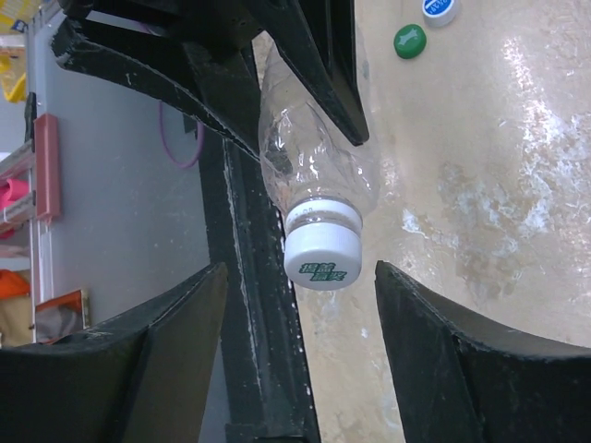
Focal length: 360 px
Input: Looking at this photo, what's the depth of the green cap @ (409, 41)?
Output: I'd say 34.5 cm.
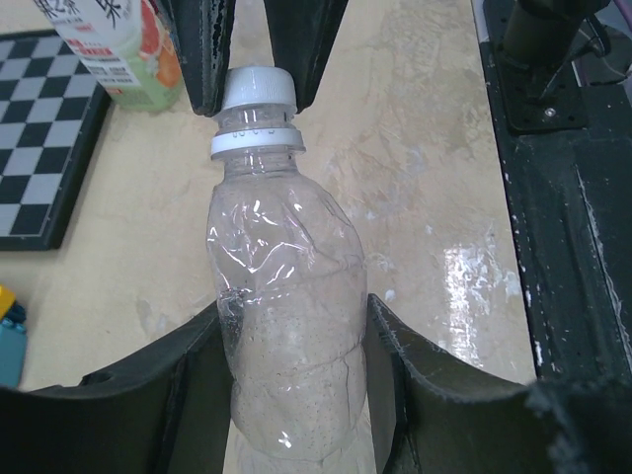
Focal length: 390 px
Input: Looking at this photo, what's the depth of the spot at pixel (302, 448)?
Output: I'd say 10.6 cm.
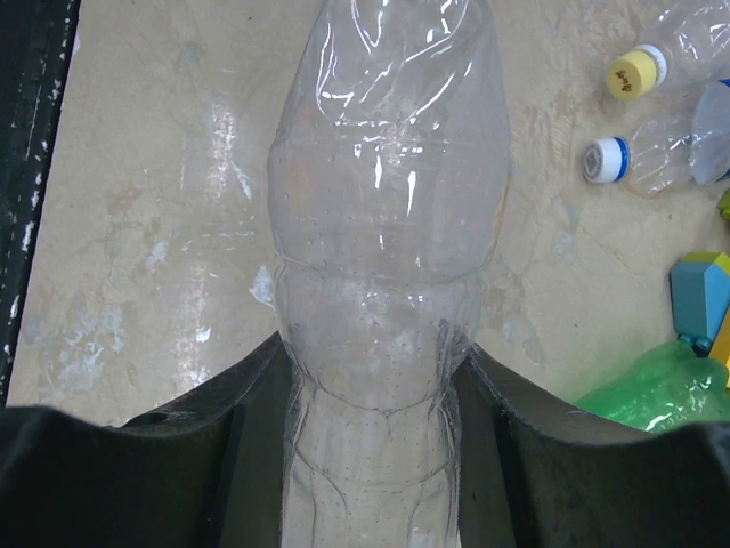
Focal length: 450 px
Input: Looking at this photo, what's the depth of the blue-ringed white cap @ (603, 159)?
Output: I'd say 30.0 cm.
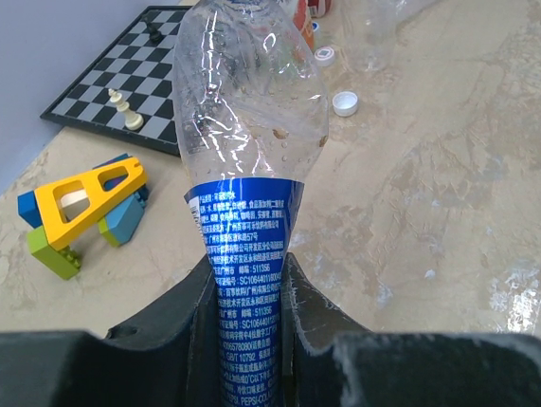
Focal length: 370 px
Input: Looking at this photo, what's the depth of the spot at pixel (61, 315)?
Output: I'd say 41.2 cm.
